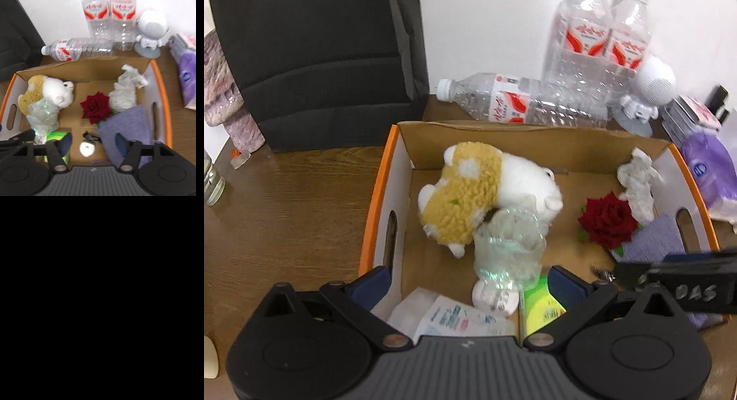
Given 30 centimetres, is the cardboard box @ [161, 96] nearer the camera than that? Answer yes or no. yes
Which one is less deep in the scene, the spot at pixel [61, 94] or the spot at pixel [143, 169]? spot at pixel [143, 169]
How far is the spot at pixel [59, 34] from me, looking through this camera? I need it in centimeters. 32.1
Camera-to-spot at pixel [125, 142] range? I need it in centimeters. 9.6
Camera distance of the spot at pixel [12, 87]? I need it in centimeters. 22.4
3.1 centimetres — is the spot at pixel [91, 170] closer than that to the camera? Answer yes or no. no
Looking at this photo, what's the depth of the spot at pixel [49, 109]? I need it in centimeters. 20.2
